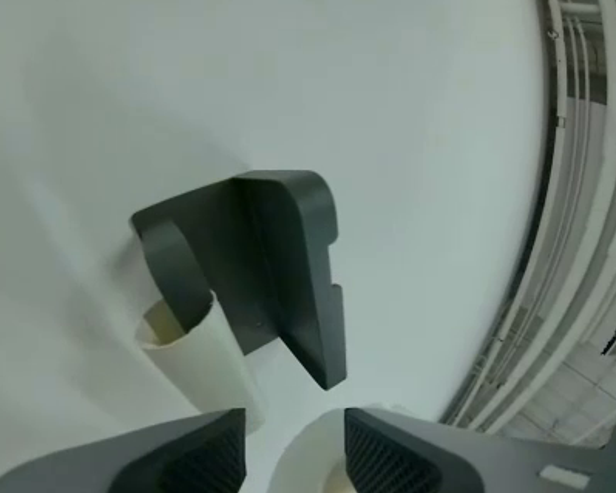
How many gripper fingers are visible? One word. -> Two
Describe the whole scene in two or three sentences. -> A dark grey angular object with a curved strip rests on a plain white surface, and the strip reaches into the open end of a pale tube. Another white round object is partly visible between two black ribbed gripper fingers at the bottom. Beyond the curved-looking edge of the surface on the right, there are pale pipes or rails and a tiled floor.
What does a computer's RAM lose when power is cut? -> Its stored data
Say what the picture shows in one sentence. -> A dark grey angular holder-like object sits on a white surface with a pale tube against it, seen from above a gripper.
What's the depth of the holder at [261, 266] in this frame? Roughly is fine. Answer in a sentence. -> The depth is 217 mm.
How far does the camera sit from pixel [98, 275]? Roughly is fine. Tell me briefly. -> About 141 mm from the camera.
